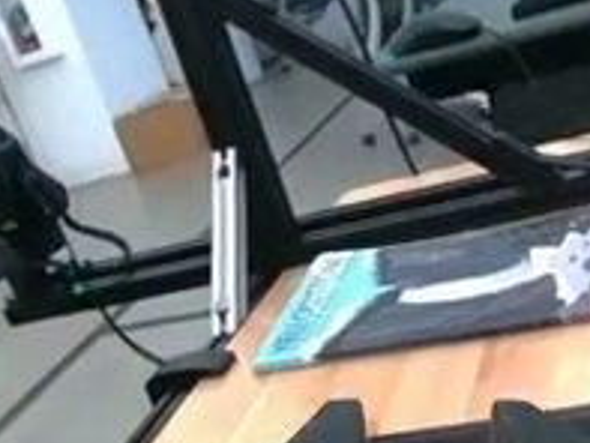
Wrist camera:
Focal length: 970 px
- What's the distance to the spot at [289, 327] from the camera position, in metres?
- About 0.645 m
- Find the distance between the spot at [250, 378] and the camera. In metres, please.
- About 0.606 m
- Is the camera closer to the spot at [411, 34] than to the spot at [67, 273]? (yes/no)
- No
